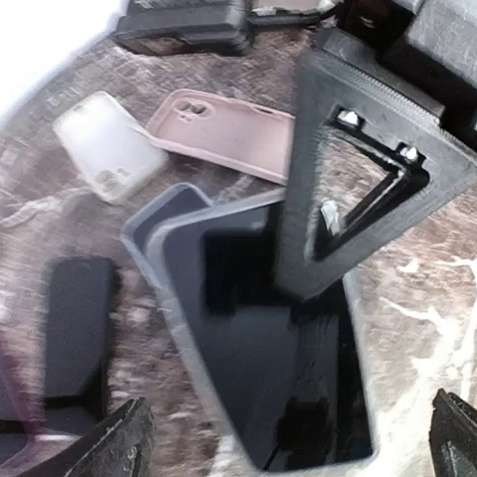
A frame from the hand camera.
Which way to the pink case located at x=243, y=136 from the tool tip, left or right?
Hmm, left.
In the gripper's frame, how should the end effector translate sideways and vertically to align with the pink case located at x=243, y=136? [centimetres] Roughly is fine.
It's 4 centimetres left and 5 centimetres up in the gripper's frame.
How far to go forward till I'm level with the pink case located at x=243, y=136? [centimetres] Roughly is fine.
26 centimetres along the approach axis.
